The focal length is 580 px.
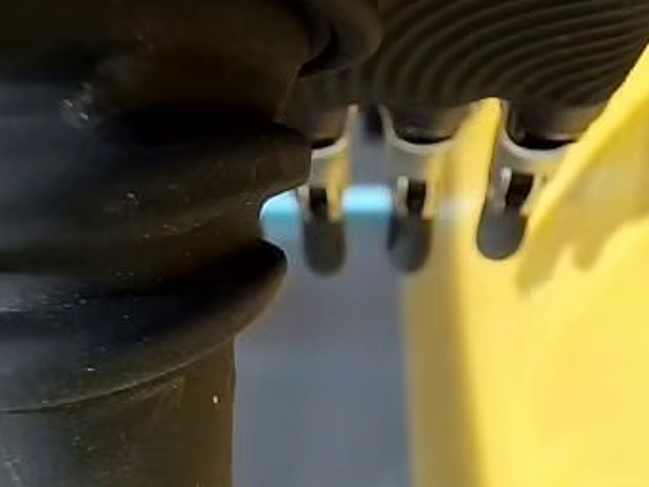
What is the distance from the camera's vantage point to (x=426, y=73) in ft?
0.314

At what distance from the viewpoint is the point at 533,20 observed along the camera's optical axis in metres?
0.085

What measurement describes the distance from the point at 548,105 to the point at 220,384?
0.241 ft

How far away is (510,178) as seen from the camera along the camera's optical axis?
0.466 feet

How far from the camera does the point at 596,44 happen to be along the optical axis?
8.8 cm

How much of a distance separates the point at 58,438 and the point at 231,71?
43 mm

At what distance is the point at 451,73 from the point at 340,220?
71 mm

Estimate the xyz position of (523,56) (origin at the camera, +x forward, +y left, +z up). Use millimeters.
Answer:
(91, -30, 27)

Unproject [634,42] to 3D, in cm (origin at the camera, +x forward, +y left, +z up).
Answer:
(8.9, -4.5, 2.9)

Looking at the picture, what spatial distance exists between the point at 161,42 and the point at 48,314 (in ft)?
0.091

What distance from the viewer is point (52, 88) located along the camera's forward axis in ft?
0.166

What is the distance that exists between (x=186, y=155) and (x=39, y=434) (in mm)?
34

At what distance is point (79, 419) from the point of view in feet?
0.201

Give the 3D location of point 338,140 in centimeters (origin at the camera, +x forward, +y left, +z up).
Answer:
(13.6, -0.3, 2.3)

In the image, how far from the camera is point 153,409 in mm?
65

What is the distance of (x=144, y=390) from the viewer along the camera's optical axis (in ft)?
0.210

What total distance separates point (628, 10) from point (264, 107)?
0.172 feet

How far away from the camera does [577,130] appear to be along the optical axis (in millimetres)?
117
